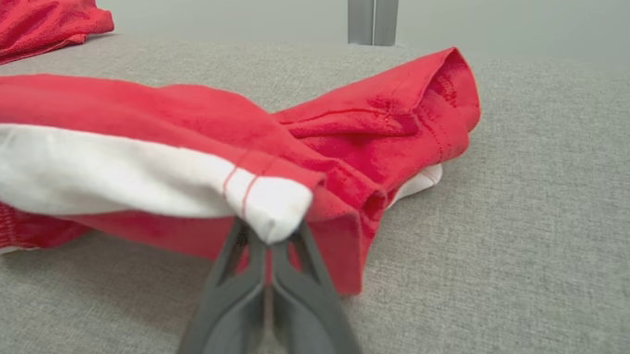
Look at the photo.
Pick the farther one: the surface at column 549, row 166 or the surface at column 5, row 54. Answer in JSON. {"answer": "surface at column 5, row 54"}
In three-dimensional space, how far apart are the surface at column 455, row 164 and the surface at column 544, row 254 (centimeters)? Answer in JSON. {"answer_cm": 6.4}
Range to the surface at column 130, row 145 (centimeters)? Answer in JSON. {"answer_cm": 11.0}
Of the surface at column 398, row 256 and the surface at column 455, row 164, which lies nearer to the camera? Answer in JSON. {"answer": "surface at column 398, row 256"}
distance from camera to the surface at column 544, row 254 (centimeters)? Answer in JSON. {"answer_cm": 19.8}
